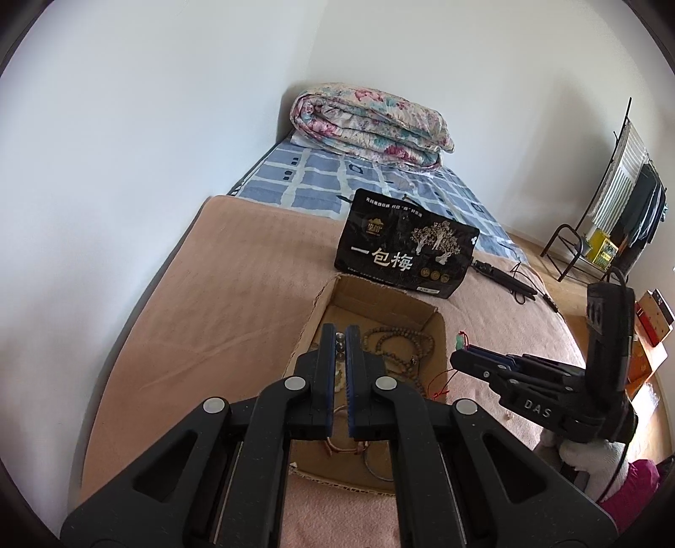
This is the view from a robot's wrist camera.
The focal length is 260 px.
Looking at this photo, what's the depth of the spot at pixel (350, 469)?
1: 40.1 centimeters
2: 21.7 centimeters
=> 2
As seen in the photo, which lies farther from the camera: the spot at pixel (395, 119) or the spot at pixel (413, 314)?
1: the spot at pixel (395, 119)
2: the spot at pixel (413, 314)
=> 1
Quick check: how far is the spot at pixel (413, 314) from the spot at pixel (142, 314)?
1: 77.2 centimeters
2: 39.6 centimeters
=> 2
